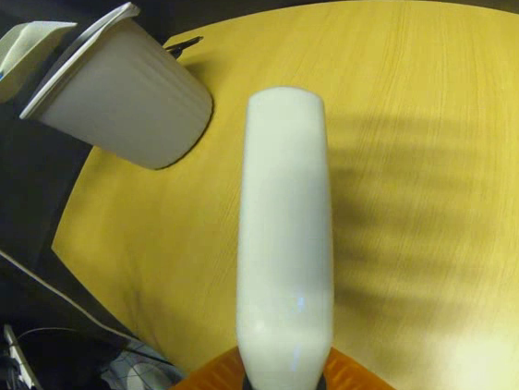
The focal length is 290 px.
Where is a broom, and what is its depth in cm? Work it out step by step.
Location: (283, 236)
Edges: (235, 317), (332, 317)
Size in pixels = 332 - 235 = 97 px
Actual size ≈ 3.3 cm
Depth = focal length * actual size / size in pixels = 290 * 3.3 / 97 = 9.9 cm
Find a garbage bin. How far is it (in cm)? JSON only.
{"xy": [123, 105], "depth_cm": 31.7}
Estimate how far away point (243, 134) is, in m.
0.40
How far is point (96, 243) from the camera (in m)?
0.50
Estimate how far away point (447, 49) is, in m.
0.29
